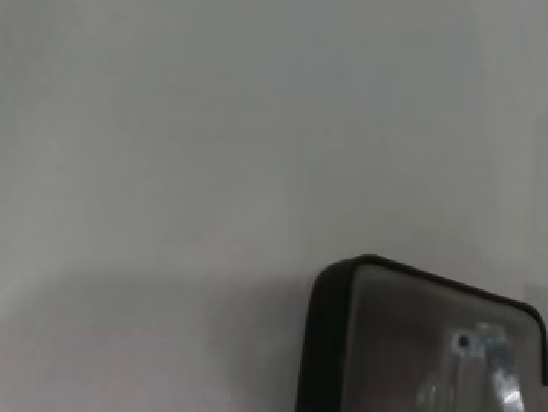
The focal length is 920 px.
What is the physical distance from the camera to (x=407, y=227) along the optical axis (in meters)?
0.24

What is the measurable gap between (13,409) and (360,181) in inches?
4.02

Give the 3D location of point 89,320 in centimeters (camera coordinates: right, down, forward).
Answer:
(-3.9, 2.4, 19.8)

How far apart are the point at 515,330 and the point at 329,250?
0.166 ft

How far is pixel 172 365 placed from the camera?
20.5 cm

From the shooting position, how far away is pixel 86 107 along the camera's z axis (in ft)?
0.68

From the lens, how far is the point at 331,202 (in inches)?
9.19

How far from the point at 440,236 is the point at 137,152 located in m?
0.09

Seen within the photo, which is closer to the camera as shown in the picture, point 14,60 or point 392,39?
point 14,60

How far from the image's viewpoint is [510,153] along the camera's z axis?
26.6cm

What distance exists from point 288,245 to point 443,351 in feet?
0.15

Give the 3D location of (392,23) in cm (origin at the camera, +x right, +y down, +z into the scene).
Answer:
(3.3, -5.1, 25.6)

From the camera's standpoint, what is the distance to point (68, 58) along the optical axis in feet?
0.69

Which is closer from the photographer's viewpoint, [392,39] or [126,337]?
[126,337]

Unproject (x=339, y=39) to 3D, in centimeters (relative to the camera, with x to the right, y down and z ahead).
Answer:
(1.7, -4.5, 24.6)

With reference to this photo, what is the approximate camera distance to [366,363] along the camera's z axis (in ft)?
0.69

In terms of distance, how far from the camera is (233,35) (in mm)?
231

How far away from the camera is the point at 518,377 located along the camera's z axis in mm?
229

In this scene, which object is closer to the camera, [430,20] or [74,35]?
[74,35]

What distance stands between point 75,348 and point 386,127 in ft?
0.33

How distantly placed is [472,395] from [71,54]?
0.12 m
